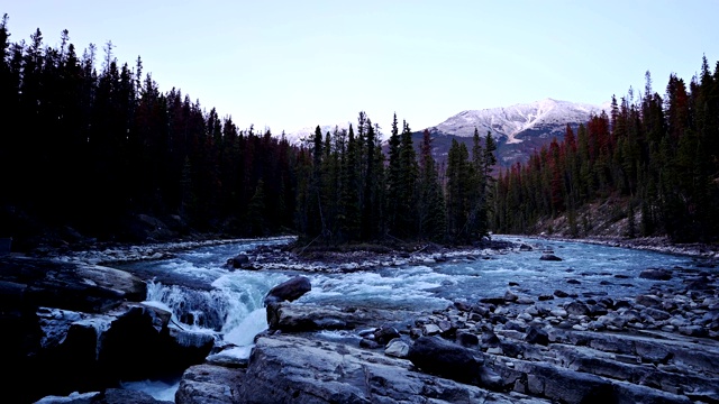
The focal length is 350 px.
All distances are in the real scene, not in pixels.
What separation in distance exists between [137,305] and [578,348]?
12761 mm

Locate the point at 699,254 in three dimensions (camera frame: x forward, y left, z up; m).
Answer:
(34.94, -34.01, -5.23)

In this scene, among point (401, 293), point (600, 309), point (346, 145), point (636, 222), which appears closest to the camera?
point (600, 309)

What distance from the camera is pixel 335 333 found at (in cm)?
1056

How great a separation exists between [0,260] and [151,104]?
67714 millimetres

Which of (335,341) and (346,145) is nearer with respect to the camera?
(335,341)

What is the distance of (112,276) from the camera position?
1286 cm

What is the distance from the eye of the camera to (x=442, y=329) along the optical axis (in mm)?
10172

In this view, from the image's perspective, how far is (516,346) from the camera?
8.24 metres

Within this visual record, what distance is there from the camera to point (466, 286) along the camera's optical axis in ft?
64.1

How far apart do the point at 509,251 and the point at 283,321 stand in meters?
38.6

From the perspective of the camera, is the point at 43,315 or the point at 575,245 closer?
the point at 43,315

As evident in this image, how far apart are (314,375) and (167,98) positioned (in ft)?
283

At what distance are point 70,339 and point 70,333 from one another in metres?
0.14

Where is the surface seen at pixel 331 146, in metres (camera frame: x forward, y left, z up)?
(55.34, 4.36, 8.82)

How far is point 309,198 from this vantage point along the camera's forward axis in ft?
159

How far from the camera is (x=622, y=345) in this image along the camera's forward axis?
306 inches

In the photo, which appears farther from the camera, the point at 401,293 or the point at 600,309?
the point at 401,293

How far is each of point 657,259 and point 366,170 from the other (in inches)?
1186

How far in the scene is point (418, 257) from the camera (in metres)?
34.5

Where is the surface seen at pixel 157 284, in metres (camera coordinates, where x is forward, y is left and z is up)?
(15.38, 8.89, -3.64)

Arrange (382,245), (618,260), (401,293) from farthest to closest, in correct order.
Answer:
1. (382,245)
2. (618,260)
3. (401,293)

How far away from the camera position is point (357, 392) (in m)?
5.39
